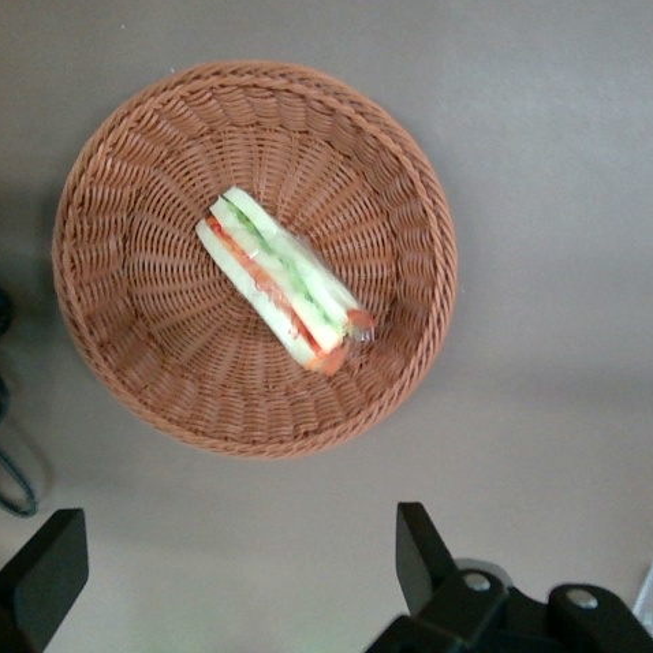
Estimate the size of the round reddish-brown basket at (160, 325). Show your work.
Physical span ≈ 28.7 cm
Edges: (53, 259), (455, 259)
Apparent span = 455 − 53 = 402 px
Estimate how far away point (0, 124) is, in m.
0.401
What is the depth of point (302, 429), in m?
0.435
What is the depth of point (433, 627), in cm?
9.0
